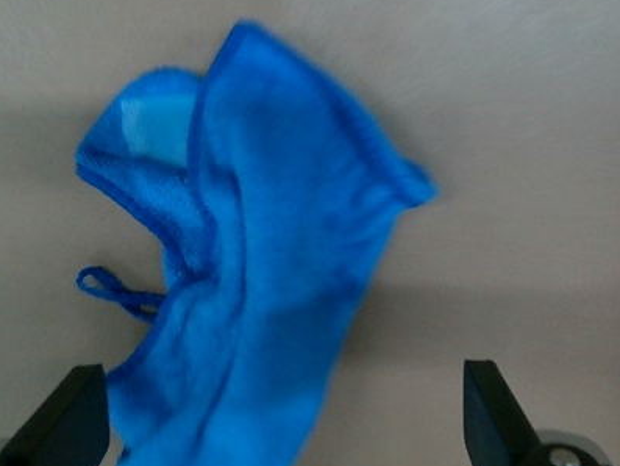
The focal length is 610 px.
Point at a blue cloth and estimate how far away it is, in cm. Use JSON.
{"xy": [267, 183], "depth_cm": 20.9}
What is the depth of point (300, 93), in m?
0.209
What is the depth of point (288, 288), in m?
0.215
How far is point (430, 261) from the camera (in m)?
0.231
